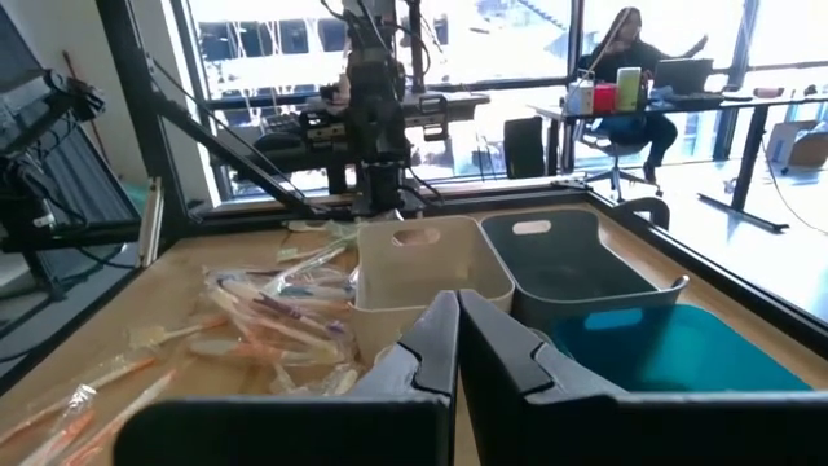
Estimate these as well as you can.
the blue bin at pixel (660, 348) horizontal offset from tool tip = right by 18.2 cm
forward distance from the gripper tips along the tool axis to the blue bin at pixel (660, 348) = 18.7 cm
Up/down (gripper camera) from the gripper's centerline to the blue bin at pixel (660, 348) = down
